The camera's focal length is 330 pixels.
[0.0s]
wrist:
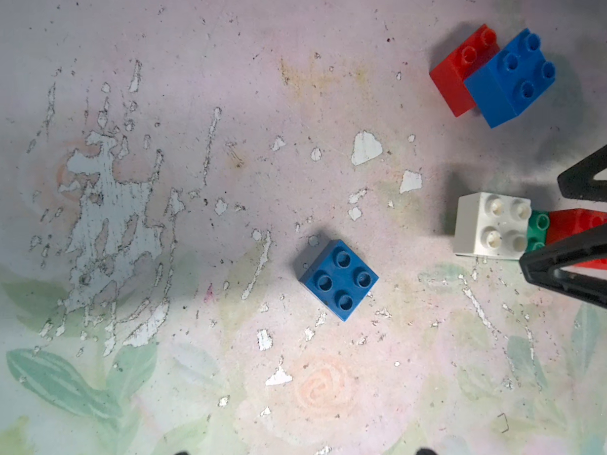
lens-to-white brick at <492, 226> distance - 0.187 m
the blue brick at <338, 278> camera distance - 0.183 m
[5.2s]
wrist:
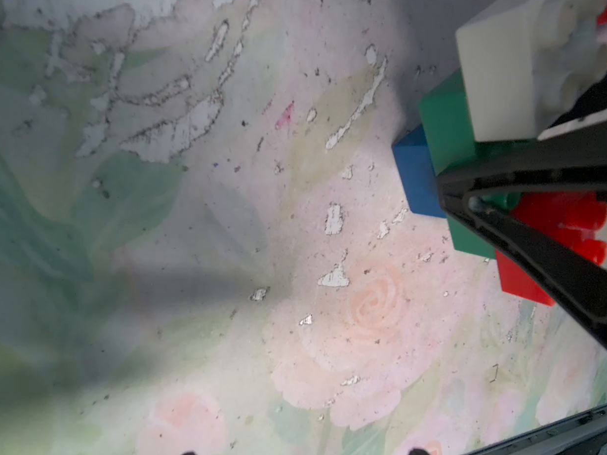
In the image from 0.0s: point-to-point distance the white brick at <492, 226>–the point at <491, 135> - 0.069 m
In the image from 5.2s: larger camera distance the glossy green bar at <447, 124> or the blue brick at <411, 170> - the blue brick
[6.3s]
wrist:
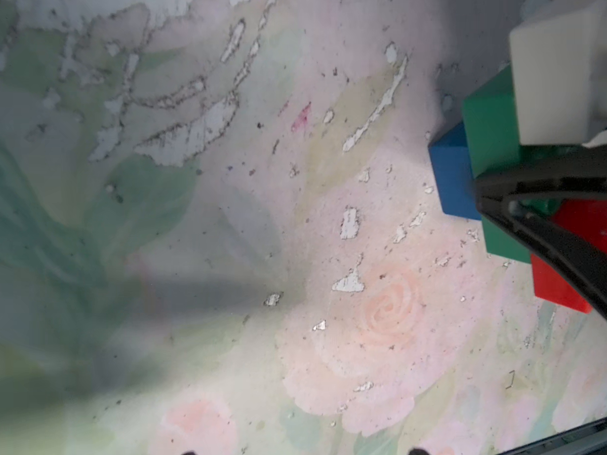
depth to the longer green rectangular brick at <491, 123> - 0.117 m
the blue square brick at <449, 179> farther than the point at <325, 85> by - 0.025 m
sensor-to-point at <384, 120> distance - 0.131 m
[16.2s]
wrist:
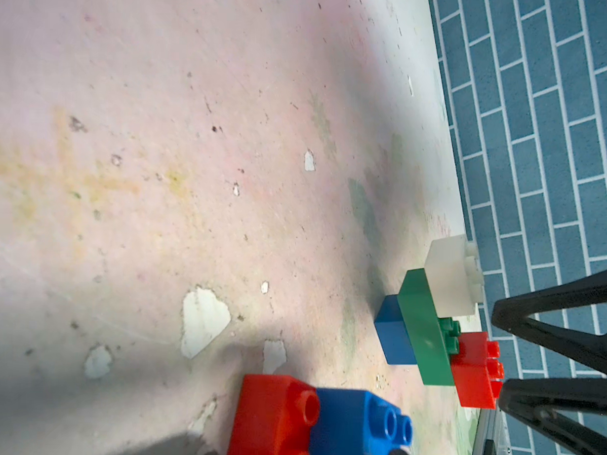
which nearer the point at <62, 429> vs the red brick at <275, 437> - the point at <62, 429>
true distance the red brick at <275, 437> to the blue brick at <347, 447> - 0.020 m
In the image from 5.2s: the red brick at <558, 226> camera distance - 0.117 m
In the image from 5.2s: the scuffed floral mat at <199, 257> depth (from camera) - 0.113 m
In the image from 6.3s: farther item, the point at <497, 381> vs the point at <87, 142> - the point at <497, 381>
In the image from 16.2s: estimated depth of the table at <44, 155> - 0.072 m
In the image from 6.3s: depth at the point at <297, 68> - 0.112 m
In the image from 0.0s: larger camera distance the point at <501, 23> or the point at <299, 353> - the point at <501, 23>
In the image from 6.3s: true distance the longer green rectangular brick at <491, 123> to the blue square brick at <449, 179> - 0.030 m
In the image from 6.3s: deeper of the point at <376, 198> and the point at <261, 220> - the point at <376, 198>
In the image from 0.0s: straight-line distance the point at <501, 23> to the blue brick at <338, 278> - 0.189 m
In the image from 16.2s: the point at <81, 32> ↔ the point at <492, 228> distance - 0.698 m
